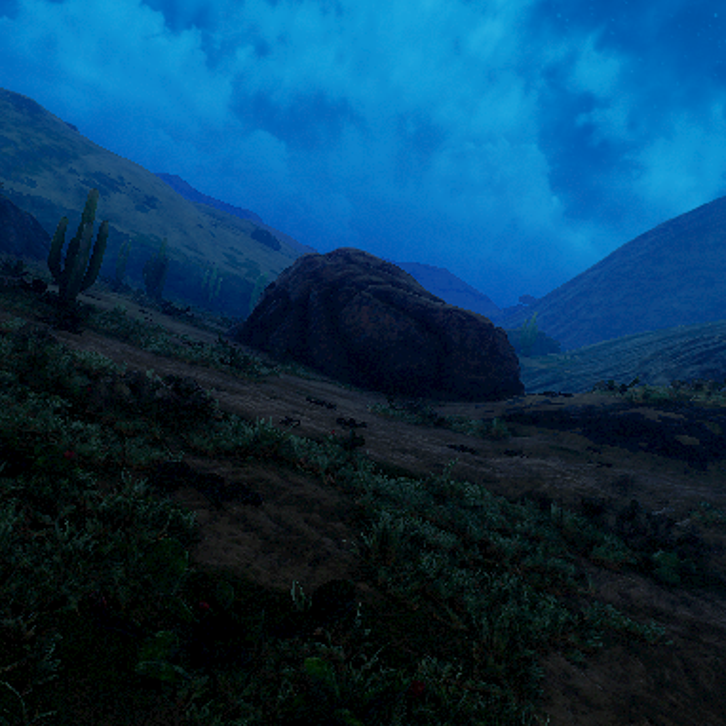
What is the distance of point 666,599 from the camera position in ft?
20.8

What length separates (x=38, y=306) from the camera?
1279cm

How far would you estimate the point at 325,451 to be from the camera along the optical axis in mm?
7827

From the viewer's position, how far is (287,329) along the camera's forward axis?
71.9 ft

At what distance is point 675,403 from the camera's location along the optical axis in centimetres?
1637

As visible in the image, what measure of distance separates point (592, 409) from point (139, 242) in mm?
53884

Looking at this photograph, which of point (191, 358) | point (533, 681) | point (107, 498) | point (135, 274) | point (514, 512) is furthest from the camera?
point (135, 274)

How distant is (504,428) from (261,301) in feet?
41.8

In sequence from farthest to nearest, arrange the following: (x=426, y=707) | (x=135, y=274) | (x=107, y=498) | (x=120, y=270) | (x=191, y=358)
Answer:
(x=135, y=274)
(x=120, y=270)
(x=191, y=358)
(x=107, y=498)
(x=426, y=707)

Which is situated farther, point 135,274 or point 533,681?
point 135,274

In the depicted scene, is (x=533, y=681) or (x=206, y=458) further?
(x=206, y=458)

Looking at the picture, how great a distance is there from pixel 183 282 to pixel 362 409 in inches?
1970

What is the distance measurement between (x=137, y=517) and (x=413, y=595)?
1.90 metres

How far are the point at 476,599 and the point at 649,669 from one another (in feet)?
4.33

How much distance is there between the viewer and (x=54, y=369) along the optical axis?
23.6ft

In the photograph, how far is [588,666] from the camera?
406 cm

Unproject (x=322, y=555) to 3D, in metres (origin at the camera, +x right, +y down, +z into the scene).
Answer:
(-0.31, 1.42, 4.35)

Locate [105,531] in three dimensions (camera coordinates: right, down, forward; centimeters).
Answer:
(-160, 104, 351)

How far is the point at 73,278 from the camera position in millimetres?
13758

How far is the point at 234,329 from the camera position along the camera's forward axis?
960 inches

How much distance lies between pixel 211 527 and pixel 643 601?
4281 millimetres

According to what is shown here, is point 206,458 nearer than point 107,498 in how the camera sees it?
No

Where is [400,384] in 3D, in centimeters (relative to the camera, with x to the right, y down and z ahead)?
(105, 76, 1954)
